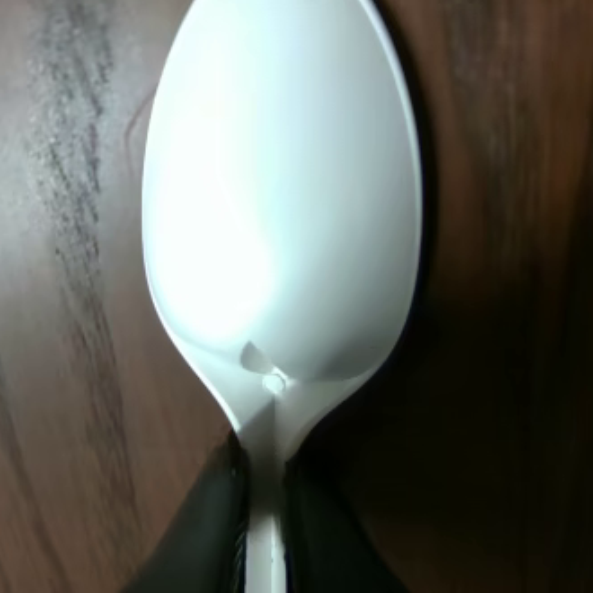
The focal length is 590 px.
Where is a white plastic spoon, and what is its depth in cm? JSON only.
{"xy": [283, 178], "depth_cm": 7.2}
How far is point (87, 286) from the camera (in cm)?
8.7
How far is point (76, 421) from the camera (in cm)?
9.8
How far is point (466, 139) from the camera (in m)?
0.071
